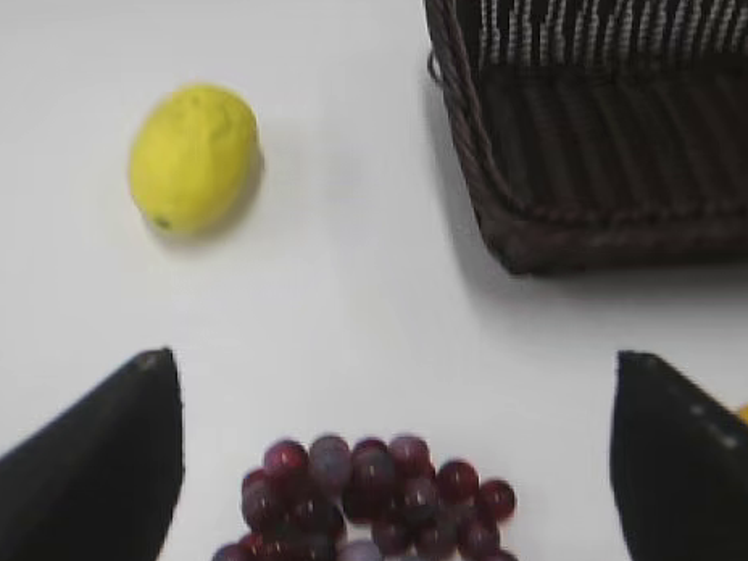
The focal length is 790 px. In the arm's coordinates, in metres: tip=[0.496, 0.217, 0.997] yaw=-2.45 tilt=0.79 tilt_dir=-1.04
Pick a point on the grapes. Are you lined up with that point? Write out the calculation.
Grapes: pixel (379, 529)
Going straight down, the gripper lands at: (311, 493)
Error right in the image ≈ 0.026 m
Error up in the image ≈ -0.011 m
Image right, in the arm's axes = (cos(yaw), sin(yaw)) = (cos(-2.45), sin(-2.45)) = (-0.770, -0.638)
Image up, in the arm's axes = (-sin(yaw), cos(yaw)) = (0.638, -0.770)
Move = error right · image right + error up · image up = 0.026 · (-0.770, -0.638) + (-0.011) · (0.638, -0.770) = (-0.027, -0.008) m
New position = tip + move = (0.496, 0.217) + (-0.027, -0.008) = (0.469, 0.209) m
Distance to move = √((-0.027)² + (-0.008)²) = 0.028 m
Lined up (within 0.02 m)? 0.028 ≥ 0.02, so no
